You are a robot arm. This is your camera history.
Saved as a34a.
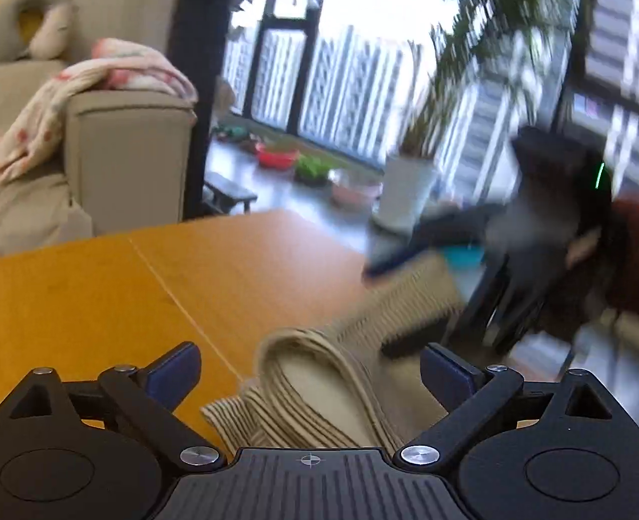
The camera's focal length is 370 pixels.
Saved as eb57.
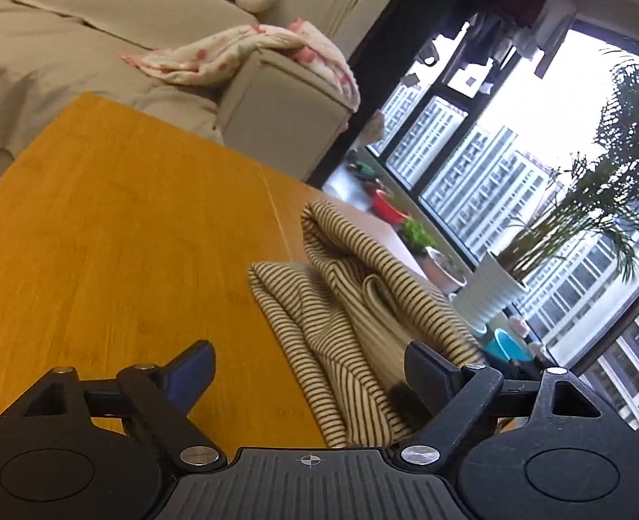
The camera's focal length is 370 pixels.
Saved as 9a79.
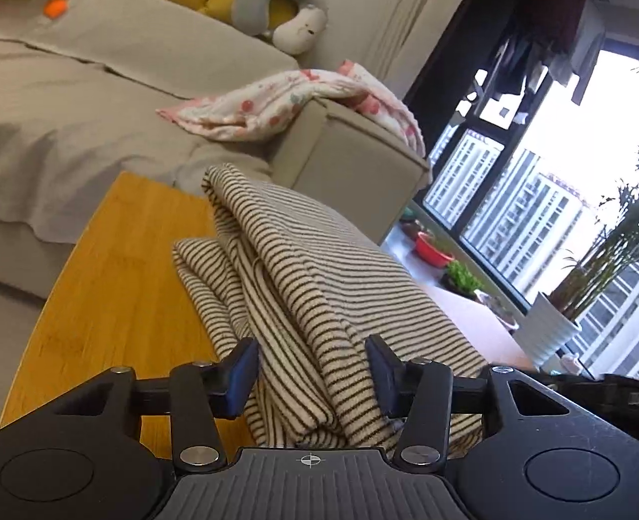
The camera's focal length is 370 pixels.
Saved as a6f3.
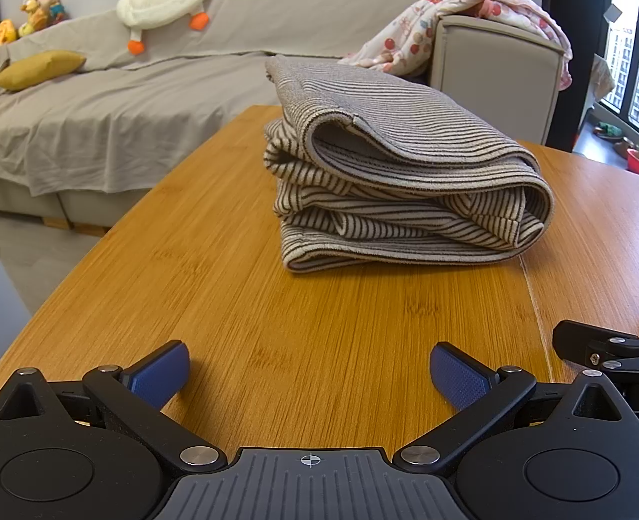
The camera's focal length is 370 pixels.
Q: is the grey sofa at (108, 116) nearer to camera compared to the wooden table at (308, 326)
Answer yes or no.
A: No
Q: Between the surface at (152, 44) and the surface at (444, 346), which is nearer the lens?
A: The surface at (444, 346)
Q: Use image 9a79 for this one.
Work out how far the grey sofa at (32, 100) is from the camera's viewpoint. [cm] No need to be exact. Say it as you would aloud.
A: Fifty centimetres
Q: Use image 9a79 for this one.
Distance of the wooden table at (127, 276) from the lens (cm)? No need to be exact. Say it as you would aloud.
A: Twenty-one centimetres
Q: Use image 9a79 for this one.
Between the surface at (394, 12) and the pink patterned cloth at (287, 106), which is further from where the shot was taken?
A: The surface at (394, 12)
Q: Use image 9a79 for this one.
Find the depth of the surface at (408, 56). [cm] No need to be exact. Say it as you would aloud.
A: One hundred one centimetres
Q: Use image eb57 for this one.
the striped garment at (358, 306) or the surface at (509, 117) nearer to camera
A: The striped garment at (358, 306)
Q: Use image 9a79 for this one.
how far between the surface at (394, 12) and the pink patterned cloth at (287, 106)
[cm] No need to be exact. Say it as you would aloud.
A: Sixty-one centimetres
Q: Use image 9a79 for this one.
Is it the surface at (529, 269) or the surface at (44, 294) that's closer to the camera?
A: The surface at (44, 294)
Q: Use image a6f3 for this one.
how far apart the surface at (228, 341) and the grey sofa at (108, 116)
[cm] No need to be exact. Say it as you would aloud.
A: Eighty-six centimetres
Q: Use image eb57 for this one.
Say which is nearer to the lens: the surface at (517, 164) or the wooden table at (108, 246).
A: The wooden table at (108, 246)
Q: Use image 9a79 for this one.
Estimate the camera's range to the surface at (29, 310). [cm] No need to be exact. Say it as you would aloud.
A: Sixty-five centimetres
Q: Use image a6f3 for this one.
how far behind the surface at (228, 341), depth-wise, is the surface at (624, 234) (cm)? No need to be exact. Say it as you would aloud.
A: Eight centimetres
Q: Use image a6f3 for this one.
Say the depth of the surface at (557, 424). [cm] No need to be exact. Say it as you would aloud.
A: Six centimetres
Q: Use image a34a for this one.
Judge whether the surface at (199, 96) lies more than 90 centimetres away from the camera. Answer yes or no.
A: Yes
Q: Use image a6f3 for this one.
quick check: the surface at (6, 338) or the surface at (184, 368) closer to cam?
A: The surface at (184, 368)
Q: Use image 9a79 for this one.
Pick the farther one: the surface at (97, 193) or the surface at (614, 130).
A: The surface at (614, 130)
